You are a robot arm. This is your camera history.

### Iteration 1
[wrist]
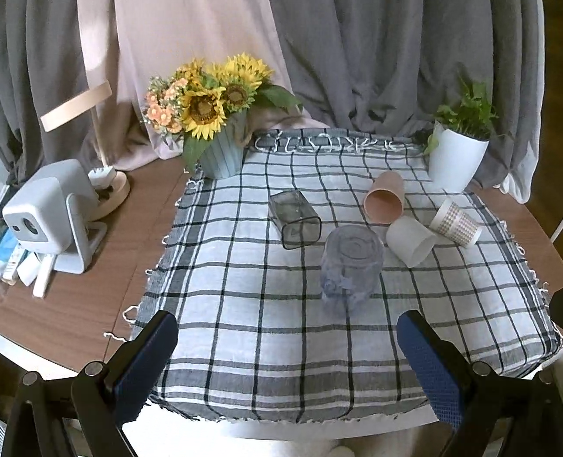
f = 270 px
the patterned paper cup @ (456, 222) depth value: 40.0 centimetres
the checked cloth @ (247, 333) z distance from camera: 33.2 centimetres
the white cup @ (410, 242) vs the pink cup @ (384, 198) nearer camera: The white cup
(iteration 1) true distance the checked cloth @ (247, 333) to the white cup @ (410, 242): 26.8 centimetres
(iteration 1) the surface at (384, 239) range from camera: 44.5 centimetres

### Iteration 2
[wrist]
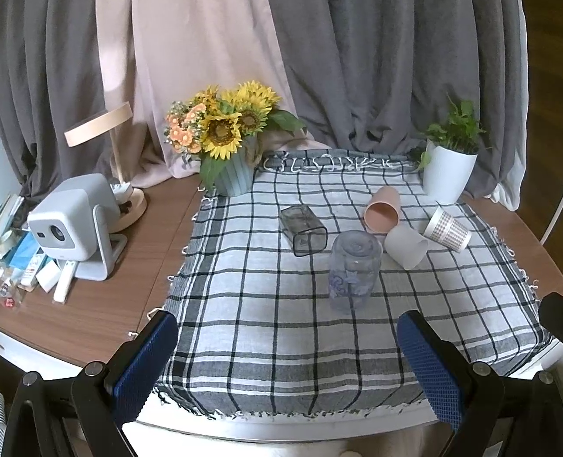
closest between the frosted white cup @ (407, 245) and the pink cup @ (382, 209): The frosted white cup
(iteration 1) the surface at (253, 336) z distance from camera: 32.9 centimetres
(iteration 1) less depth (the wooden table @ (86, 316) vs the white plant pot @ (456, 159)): The wooden table
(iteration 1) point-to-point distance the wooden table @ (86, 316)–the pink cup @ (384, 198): 57.6 centimetres
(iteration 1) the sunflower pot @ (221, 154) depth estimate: 55.1 centimetres
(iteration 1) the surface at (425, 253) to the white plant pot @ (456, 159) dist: 26.0 centimetres
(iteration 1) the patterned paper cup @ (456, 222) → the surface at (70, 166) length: 69.8 centimetres
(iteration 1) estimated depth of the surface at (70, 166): 36.4 centimetres
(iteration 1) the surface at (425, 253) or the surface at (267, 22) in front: The surface at (425, 253)
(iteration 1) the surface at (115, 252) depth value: 45.1 centimetres
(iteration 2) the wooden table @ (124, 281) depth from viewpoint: 46.2 centimetres
